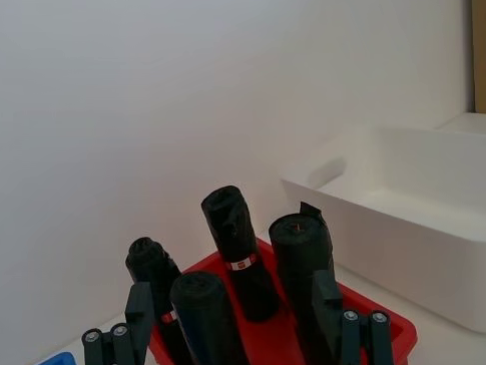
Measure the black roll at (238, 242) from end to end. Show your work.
Actual size: about 15.5 cm
Edge pixels: (218, 190), (267, 318)
Size in the image = sqrt((267 - 218)^2 + (318 - 190)^2) = 137 px
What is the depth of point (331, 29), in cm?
63.1
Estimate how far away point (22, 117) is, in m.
0.44
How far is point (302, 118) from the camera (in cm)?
63.2
